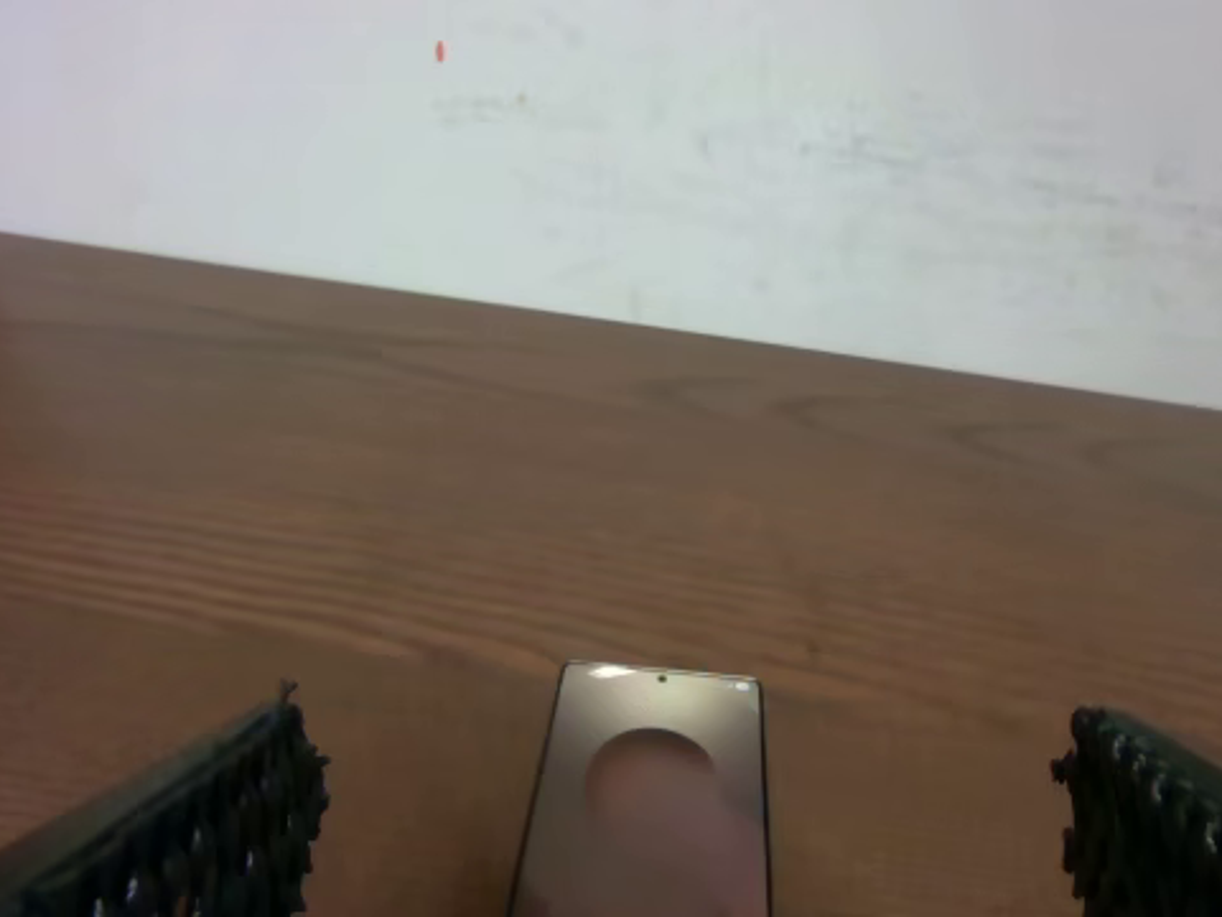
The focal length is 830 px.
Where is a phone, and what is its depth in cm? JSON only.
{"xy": [647, 818], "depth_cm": 27.0}
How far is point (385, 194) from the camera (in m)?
0.57
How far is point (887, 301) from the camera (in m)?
0.61
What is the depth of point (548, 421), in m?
0.48
